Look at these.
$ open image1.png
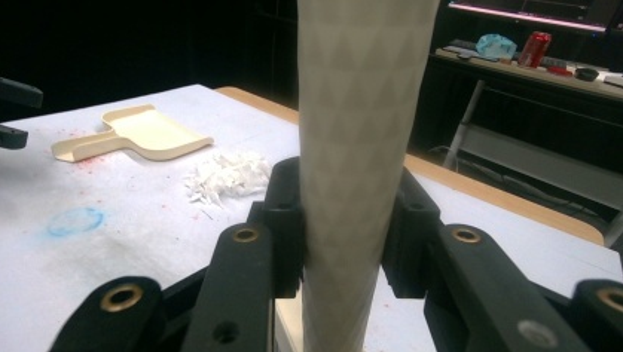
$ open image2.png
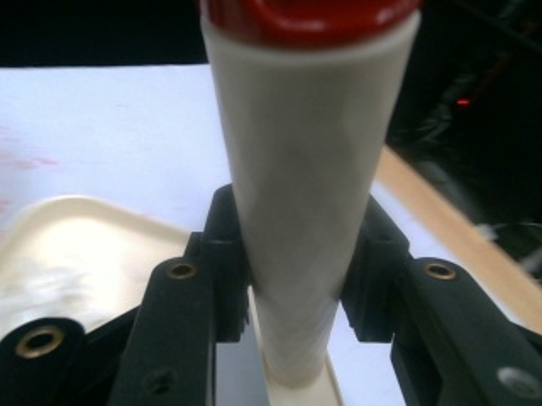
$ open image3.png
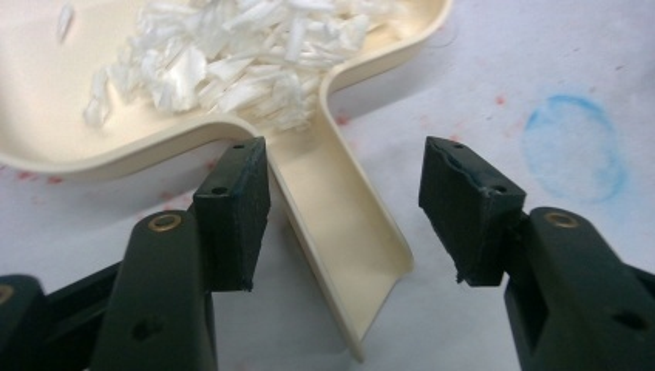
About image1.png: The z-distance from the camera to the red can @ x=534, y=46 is 108.2cm.
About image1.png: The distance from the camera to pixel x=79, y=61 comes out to 110.0cm.
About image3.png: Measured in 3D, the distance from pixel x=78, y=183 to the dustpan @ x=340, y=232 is 9.4cm.
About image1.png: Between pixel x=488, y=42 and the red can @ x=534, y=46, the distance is 16.5cm.
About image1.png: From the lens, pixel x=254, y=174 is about 44.7cm away.
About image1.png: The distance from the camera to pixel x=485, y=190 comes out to 53.4cm.
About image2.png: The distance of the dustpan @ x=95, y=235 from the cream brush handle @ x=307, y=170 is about 20.6cm.
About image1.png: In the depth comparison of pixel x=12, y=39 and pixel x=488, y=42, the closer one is pixel x=12, y=39.
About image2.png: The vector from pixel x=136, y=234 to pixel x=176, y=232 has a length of 2.6cm.
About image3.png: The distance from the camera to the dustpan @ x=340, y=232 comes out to 12.1cm.
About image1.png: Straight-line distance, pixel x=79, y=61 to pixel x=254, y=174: 105.0cm.
